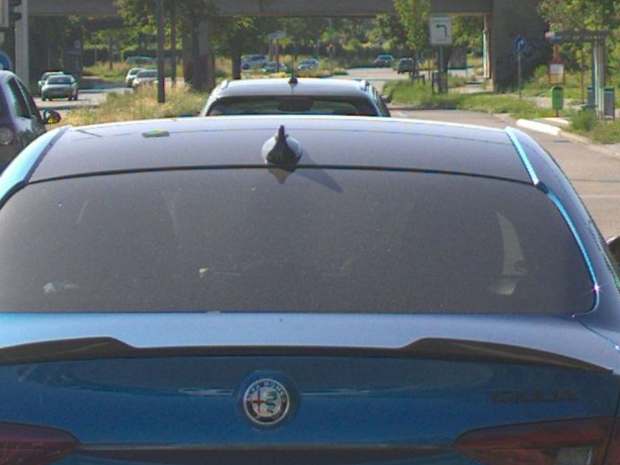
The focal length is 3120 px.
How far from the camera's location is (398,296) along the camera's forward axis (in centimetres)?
547

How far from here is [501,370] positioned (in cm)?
555

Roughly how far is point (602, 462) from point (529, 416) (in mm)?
151

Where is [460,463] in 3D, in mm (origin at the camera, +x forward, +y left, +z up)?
(5320, -256, -389)

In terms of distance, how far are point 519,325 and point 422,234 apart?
11.8 inches

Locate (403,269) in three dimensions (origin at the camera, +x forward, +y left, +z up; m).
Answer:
(5.79, -0.17, -0.07)

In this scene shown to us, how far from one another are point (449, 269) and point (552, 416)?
1.70 ft

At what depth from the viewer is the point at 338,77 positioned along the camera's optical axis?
2178 cm

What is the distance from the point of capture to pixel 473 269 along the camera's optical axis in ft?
18.9

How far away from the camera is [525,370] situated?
553cm

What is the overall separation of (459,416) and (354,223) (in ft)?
2.23

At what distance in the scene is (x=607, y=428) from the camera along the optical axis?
5.41 m

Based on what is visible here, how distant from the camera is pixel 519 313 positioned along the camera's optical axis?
18.9 ft

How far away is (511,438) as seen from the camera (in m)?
5.33

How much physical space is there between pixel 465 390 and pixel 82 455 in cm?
66

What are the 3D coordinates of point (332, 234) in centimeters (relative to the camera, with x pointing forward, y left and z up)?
(588, -4, 0)

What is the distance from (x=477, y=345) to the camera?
5.62m

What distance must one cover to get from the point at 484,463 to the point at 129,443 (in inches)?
23.8
